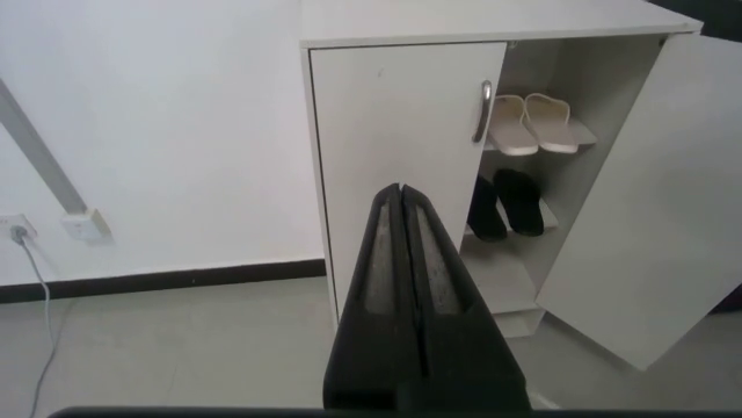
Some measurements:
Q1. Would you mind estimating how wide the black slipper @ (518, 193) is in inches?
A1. 3.3

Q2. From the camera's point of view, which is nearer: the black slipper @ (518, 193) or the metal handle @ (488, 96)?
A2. metal handle

